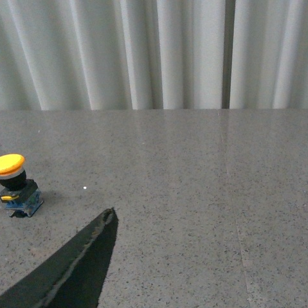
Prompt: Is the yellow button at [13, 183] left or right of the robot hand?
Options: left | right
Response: left

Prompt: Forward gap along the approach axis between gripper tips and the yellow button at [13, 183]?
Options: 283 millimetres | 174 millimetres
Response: 174 millimetres

